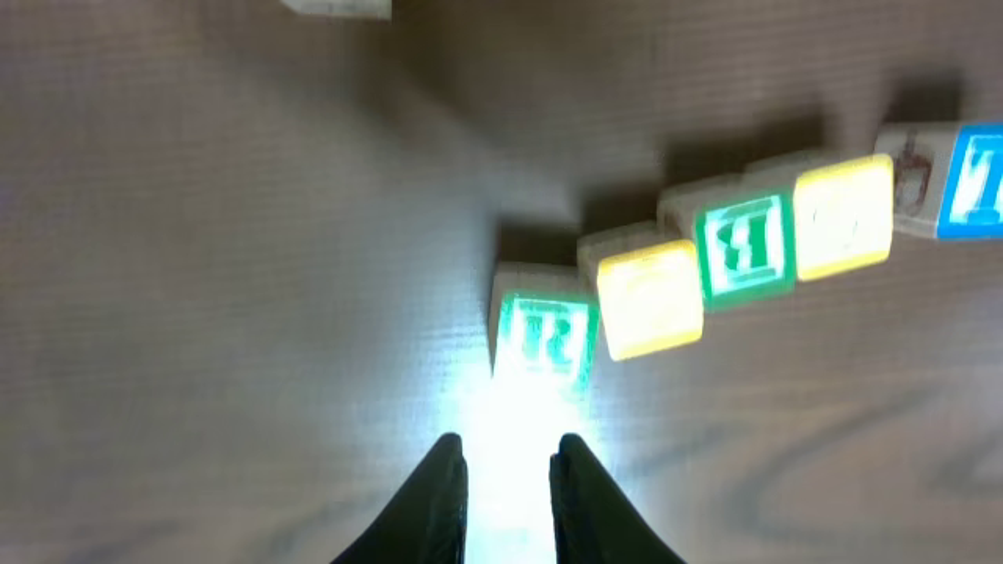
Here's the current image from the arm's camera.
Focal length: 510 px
**Question:** What would you say the width of the yellow-faced block at (649, 276) is?
**Answer:** 3.0 cm

